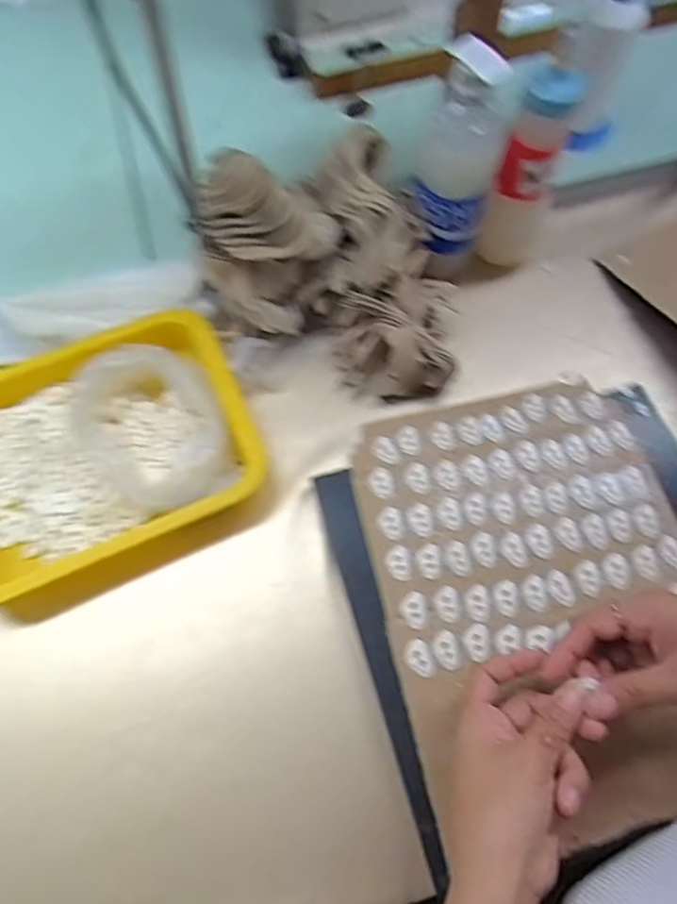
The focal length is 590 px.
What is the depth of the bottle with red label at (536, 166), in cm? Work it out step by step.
Opposite edges: (561, 67), (496, 266)
Actual span: about 19.1 cm
Span in pixels = sqrt((561 - 496)^2 + (266 - 67)^2) = 209 px
Distance from the camera = focal length * actual span / span in pixels = 590 * 19.1 / 209 = 53.9 cm
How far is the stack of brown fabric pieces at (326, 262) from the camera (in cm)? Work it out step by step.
Opposite edges: (359, 124), (359, 393)
Actual span: about 23.8 cm
Span in pixels = 393 - 124 = 269 px
Distance from the camera = focal length * actual span / span in pixels = 590 * 23.8 / 269 = 52.2 cm
